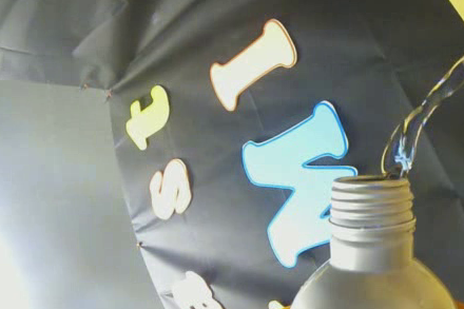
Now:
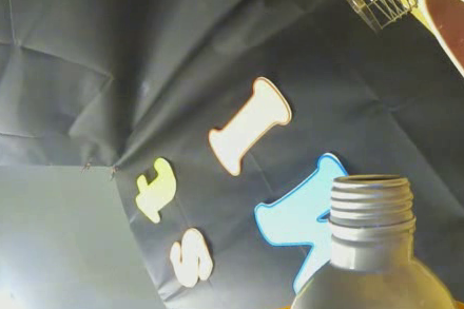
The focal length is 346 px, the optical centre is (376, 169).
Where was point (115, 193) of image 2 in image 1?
[106, 116]
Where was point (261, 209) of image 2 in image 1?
[249, 147]
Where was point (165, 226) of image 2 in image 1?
[150, 154]
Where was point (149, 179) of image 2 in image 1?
[143, 106]
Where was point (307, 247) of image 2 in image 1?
[288, 191]
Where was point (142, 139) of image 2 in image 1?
[144, 66]
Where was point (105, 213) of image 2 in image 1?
[93, 135]
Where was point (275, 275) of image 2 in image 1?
[251, 216]
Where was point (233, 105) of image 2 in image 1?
[240, 43]
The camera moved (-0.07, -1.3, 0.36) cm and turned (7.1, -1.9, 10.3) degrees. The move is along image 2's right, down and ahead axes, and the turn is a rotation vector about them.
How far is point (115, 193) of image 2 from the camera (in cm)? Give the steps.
Same point in image 1: (106, 116)
Lens distortion: too large to triangulate
Depth ≈ 118.5 cm
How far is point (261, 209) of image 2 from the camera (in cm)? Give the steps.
Same point in image 1: (249, 147)
Lens distortion: too large to triangulate
Depth ≈ 79.7 cm
